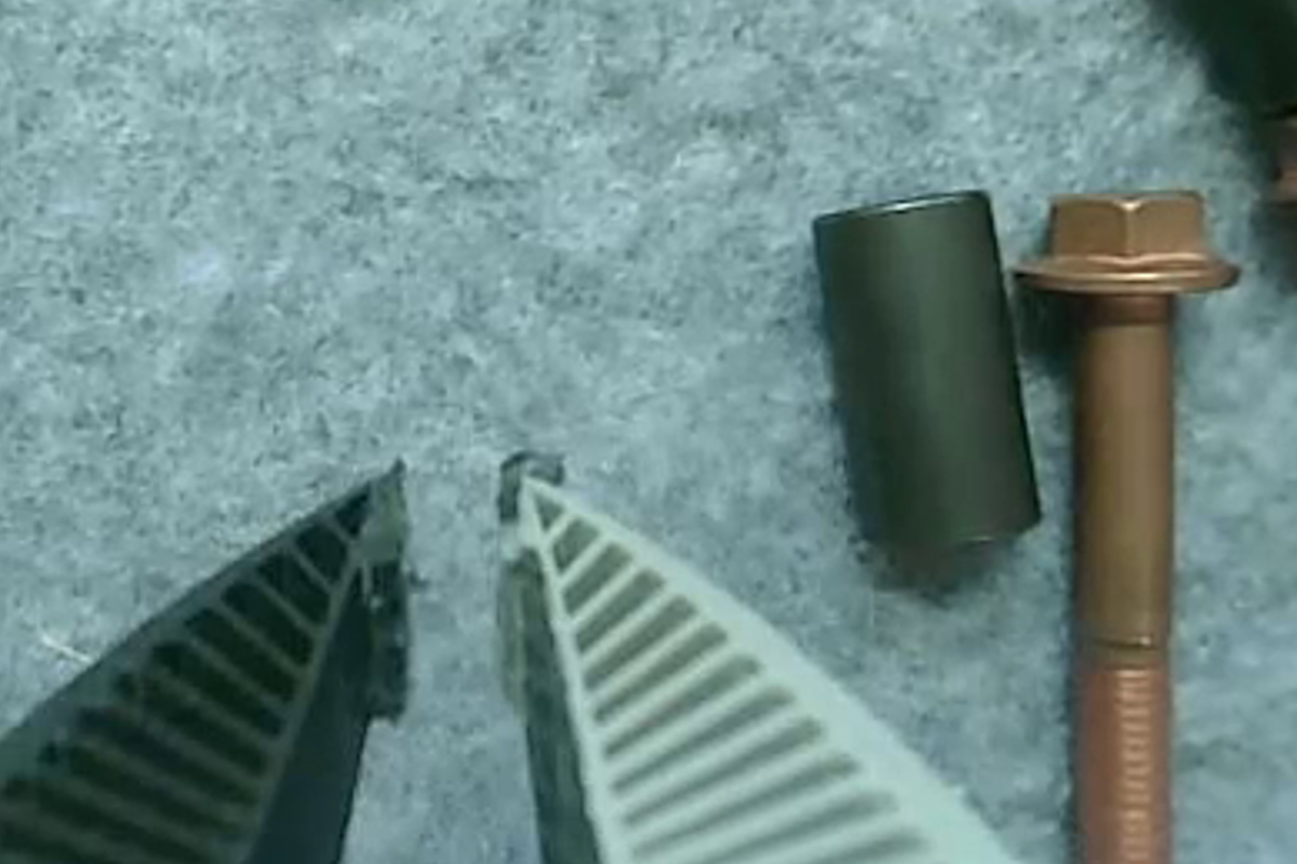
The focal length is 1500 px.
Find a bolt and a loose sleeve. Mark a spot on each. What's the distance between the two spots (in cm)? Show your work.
Bolt: at (1118, 498), depth ≈ 15.0 cm
Loose sleeve: at (928, 371), depth ≈ 14.6 cm
Offset across the image ≈ 2.4 cm
Depth offset = 15.0 − 14.6 = 0.4 cm
Distance = √(offset across the image² + depth offset²) = √(2.4² + 0.4²) = 2.4 cm
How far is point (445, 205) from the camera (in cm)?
16.4
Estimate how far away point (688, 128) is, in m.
0.162
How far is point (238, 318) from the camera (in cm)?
16.5
